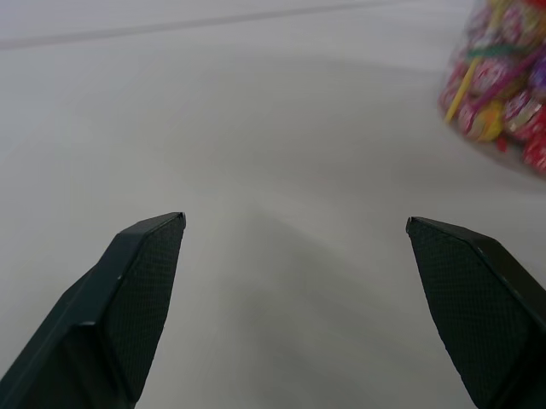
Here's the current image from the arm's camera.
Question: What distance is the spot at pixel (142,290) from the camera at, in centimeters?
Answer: 6.9

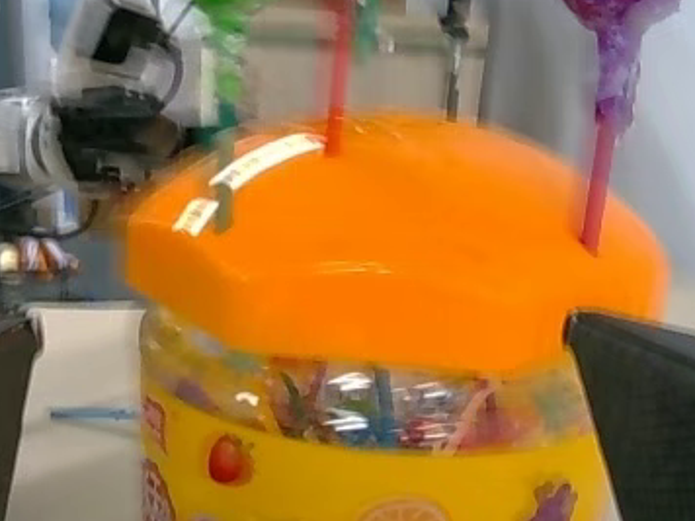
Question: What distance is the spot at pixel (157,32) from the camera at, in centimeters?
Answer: 44.8

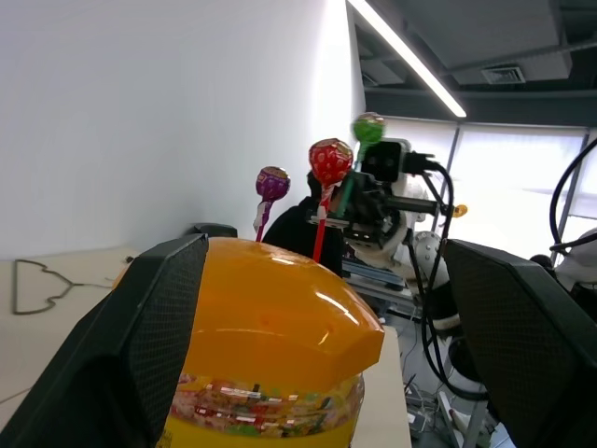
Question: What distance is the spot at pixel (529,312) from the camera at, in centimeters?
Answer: 6.8

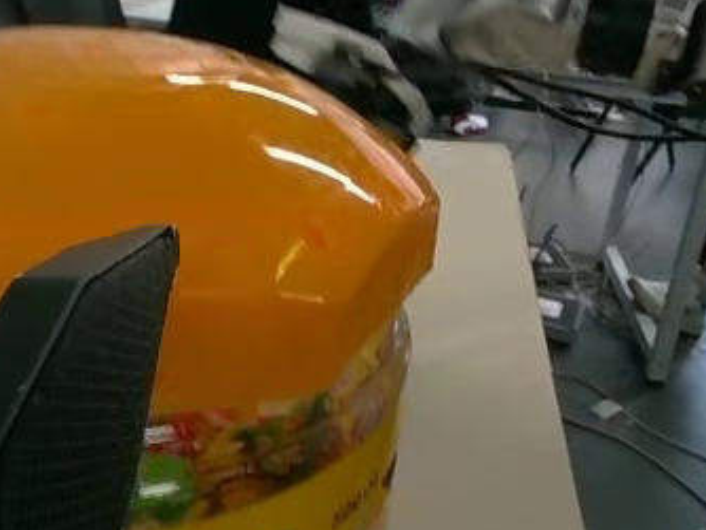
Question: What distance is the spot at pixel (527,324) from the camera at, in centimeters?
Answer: 53.8

